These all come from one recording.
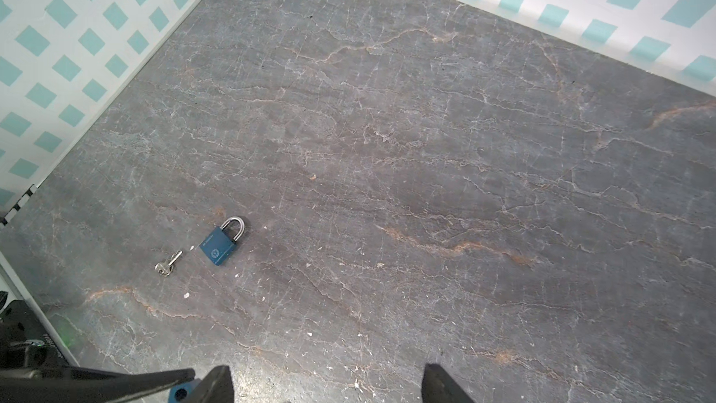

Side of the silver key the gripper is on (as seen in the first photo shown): right
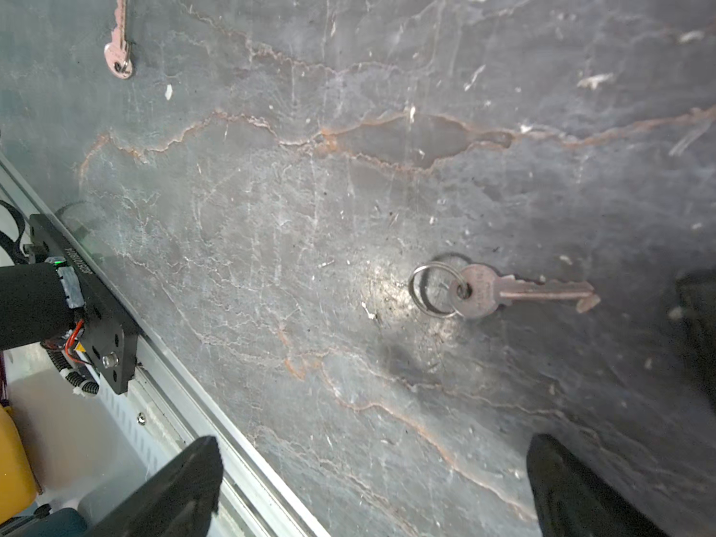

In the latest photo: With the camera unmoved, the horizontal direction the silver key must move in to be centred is left.
